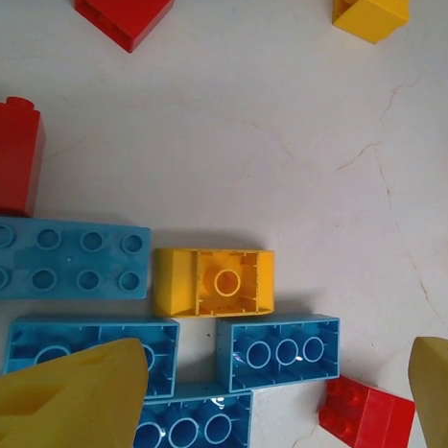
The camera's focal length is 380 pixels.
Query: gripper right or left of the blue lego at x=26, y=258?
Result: right
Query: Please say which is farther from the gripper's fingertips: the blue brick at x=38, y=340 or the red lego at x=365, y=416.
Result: red lego
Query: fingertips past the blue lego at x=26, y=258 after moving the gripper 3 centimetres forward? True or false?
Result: false
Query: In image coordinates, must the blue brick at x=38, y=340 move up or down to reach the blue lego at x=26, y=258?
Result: up
